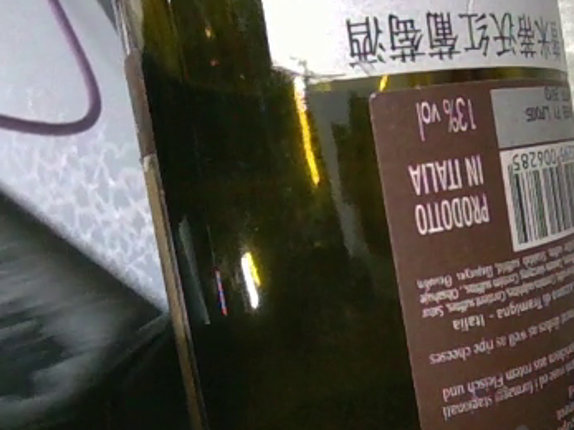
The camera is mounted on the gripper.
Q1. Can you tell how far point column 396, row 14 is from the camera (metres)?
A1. Somewhere near 0.090 m.

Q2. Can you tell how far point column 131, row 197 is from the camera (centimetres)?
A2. Point column 131, row 197 sits about 51.5 cm away.

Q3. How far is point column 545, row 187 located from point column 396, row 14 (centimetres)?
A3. About 3.1 cm apart.

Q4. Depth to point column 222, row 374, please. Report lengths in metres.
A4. That's 0.100 m.

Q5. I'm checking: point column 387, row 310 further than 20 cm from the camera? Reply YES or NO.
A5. NO

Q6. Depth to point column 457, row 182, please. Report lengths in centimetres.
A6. About 9.1 cm.

